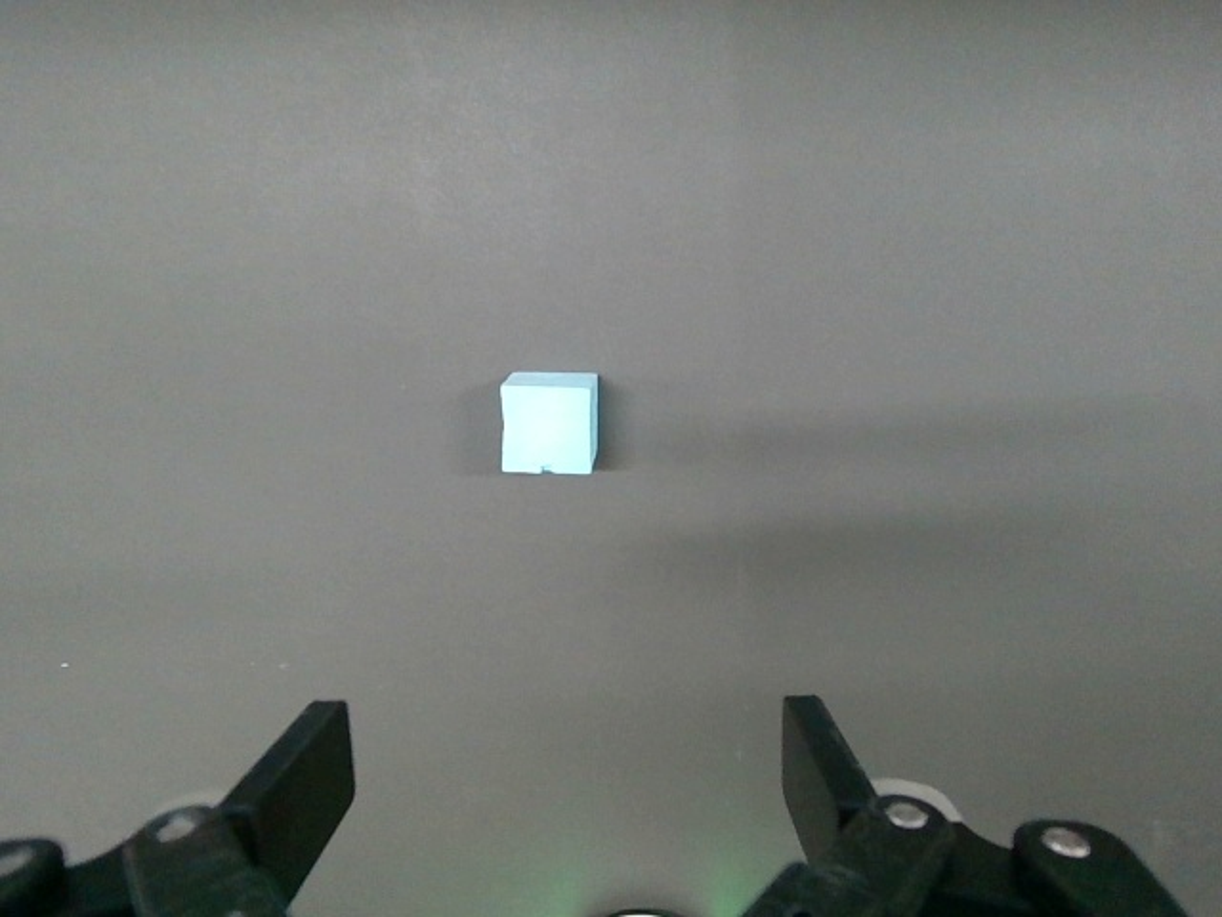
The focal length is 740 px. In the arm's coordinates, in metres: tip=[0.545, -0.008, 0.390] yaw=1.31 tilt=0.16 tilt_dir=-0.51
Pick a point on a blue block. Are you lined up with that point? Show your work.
Blue block: at (548, 409)
Going straight down, the gripper lands at: (623, 420)
Gap right in the image ≈ -0.047 m
Gap up in the image ≈ 0.020 m
Image right, in the arm's axes = (cos(yaw), sin(yaw)) = (cos(1.31), sin(1.31)) = (0.258, 0.966)
Image up, in the arm's axes = (-sin(yaw), cos(yaw)) = (-0.966, 0.258)
Move = gap right × image right + gap up × image up = -0.047 × (0.258, 0.966) + 0.020 × (-0.966, 0.258) = (-0.031, -0.040) m
Target = tip + move = (0.545, -0.008) + (-0.031, -0.040) = (0.514, -0.048) m
Length of the move = √((-0.031)² + (-0.040)²) = 0.051 m
Lined up (within 0.02 m)? 0.051 ≥ 0.02, so no
